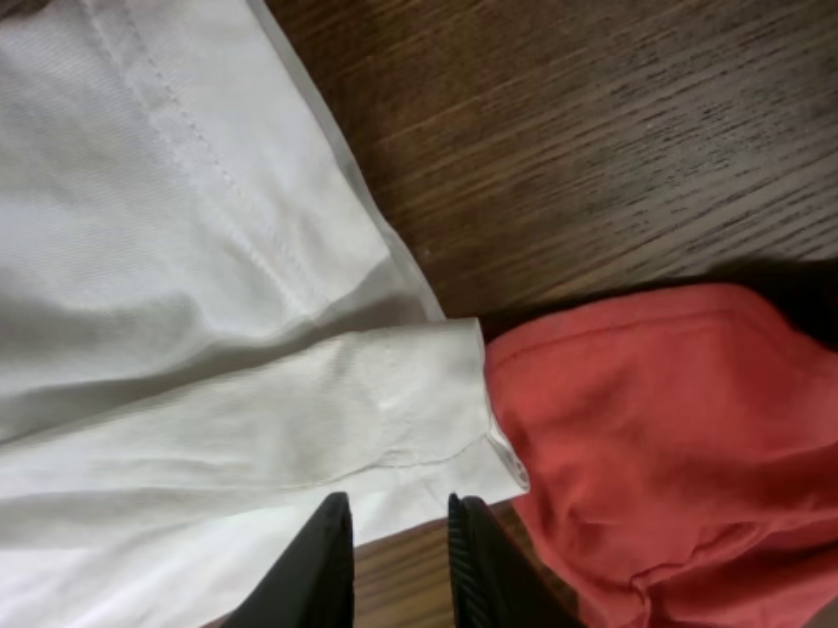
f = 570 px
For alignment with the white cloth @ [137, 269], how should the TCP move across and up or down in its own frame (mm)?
56 to the left and 32 up

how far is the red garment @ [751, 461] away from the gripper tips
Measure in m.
0.149

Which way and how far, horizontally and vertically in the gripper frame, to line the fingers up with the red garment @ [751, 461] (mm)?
114 to the right and 53 down

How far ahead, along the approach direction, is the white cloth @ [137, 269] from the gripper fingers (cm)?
3.5

